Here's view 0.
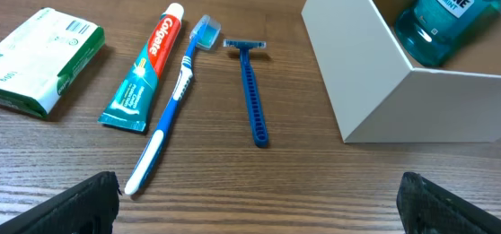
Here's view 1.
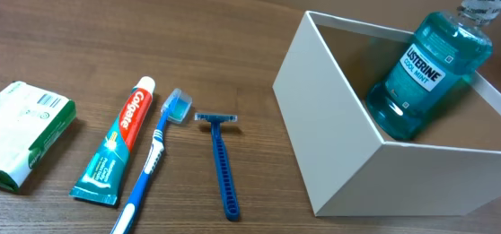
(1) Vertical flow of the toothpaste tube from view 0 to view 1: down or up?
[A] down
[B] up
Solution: A
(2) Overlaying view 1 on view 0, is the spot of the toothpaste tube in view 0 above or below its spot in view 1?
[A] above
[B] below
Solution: A
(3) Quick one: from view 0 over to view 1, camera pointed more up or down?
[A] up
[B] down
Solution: A
